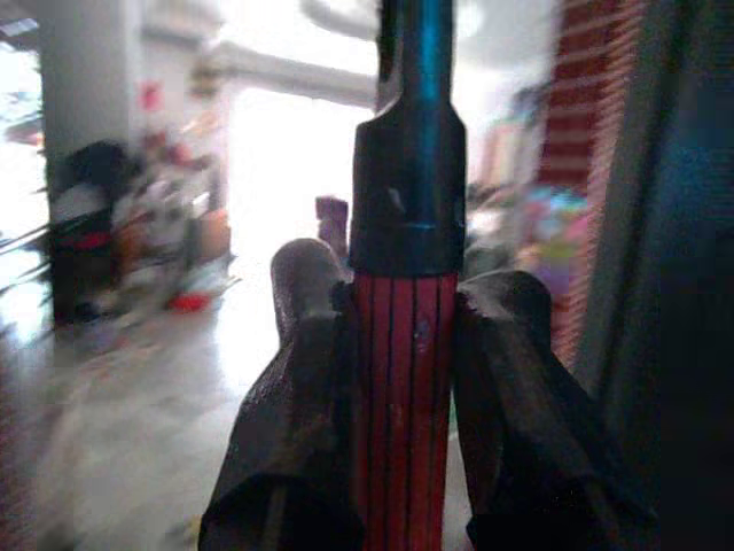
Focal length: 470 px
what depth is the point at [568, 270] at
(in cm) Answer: About 88 centimetres.
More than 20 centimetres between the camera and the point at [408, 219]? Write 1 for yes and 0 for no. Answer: 0
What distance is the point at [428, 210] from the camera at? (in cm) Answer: Roughly 8 centimetres.
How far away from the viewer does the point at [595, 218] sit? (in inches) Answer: Roughly 34 inches from the viewpoint.
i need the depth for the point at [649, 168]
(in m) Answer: The camera is 0.84 metres from the point at [649, 168].
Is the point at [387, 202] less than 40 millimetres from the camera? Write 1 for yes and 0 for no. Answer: 0
